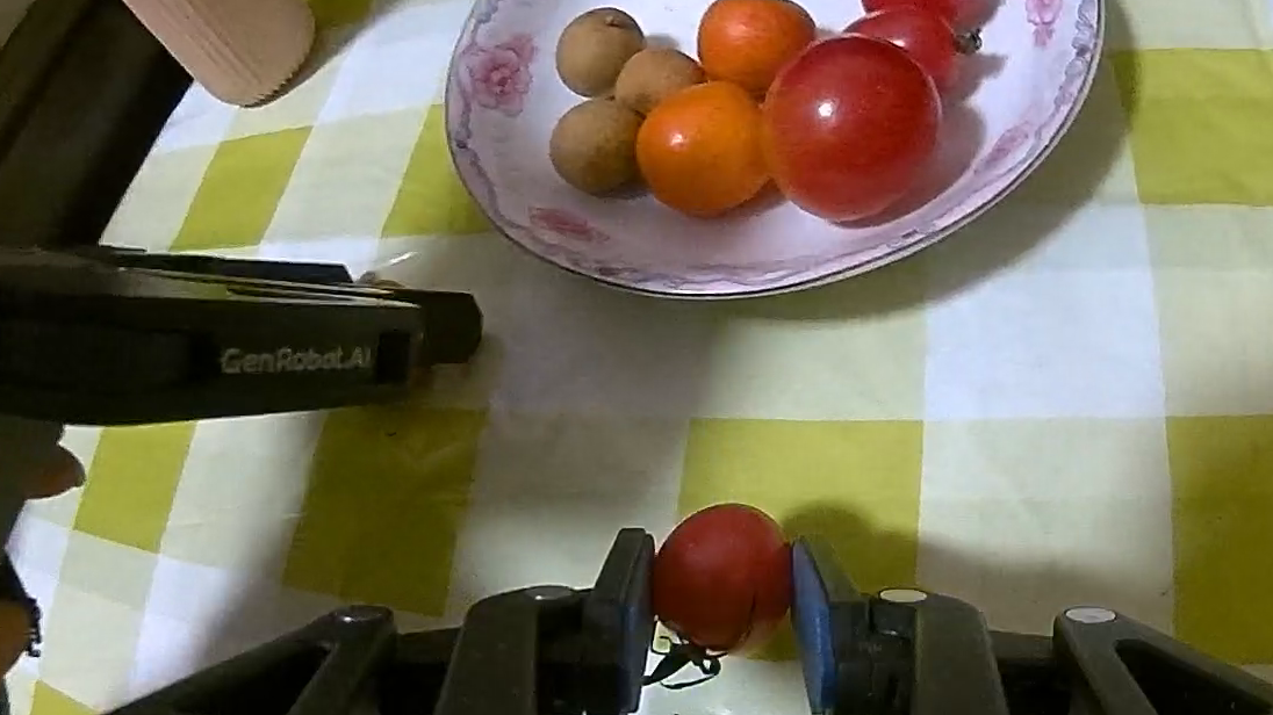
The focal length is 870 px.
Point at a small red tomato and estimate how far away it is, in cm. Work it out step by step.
Location: (719, 570)
Edges: (721, 505), (721, 651)
Size in pixels = 651 − 505 = 146 px
Real size ≈ 2.4 cm
Depth = focal length × real size ÷ size in pixels = 870 × 2.4 ÷ 146 = 14.3 cm
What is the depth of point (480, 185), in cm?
21.5
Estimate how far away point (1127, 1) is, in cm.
22.5
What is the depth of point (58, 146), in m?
0.310
